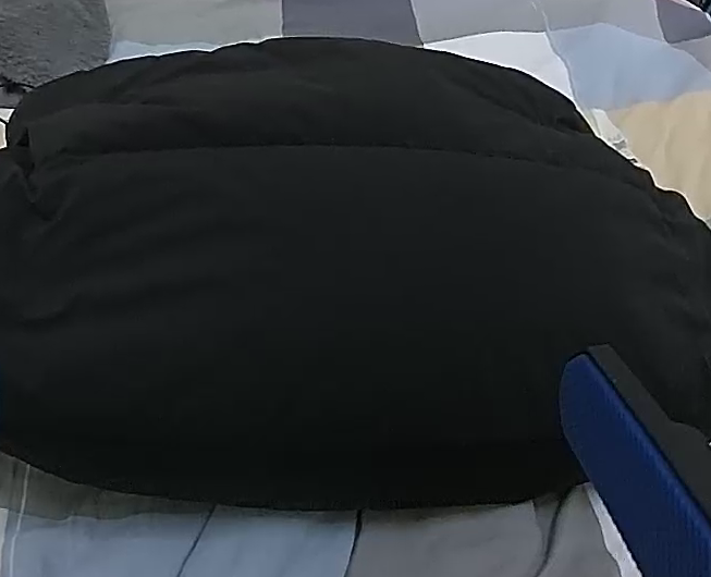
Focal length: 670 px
**Question:** how far is it the black padded jacket at pixel (x=294, y=269) to the point at (x=402, y=177)
(in millimeters)
**Answer:** They're about 79 millimeters apart.

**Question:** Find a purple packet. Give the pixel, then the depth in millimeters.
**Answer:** I can't see the purple packet here.

